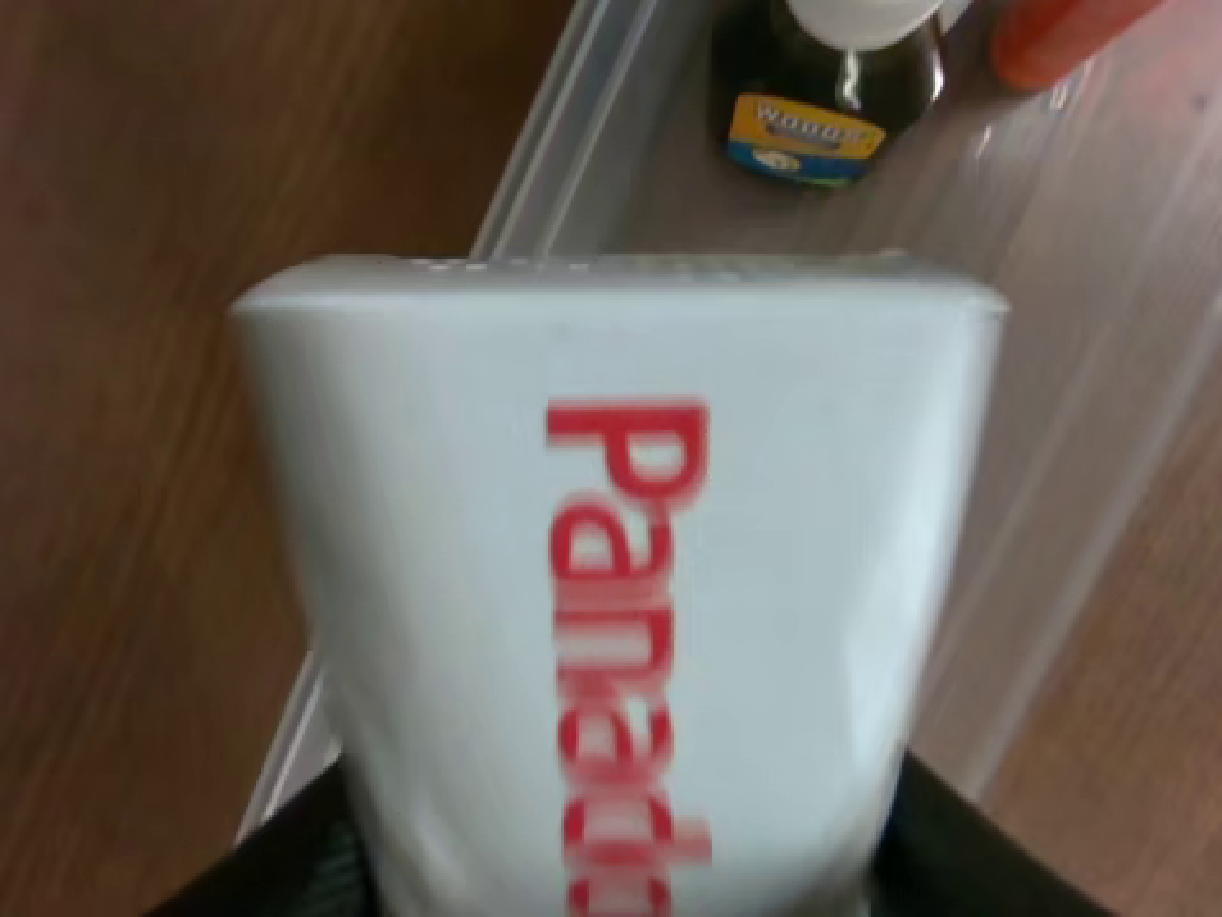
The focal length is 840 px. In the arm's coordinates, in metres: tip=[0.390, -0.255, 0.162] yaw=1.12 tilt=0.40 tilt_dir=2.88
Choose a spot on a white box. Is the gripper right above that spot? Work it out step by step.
White box: pixel (626, 585)
Going straight down, the gripper lands at: (624, 752)
Gap right in the picture ~ 0.003 m
Gap up in the picture ~ 0.027 m
Picture right, in the arm's axes = (cos(yaw), sin(yaw)) = (cos(1.12), sin(1.12)) = (0.436, 0.900)
Picture up, in the arm's axes = (-sin(yaw), cos(yaw)) = (-0.900, 0.436)
Move = gap right * picture right + gap up * picture up = 0.003 * (0.436, 0.900) + 0.027 * (-0.900, 0.436) = (-0.023, 0.014) m
New position = tip + move = (0.390, -0.255) + (-0.023, 0.014) = (0.367, -0.241) m
Distance to move = sqrt((-0.023)**2 + 0.014**2) = 0.027 m
Lined up (within 0.02 m)? 0.027 >= 0.02, so no
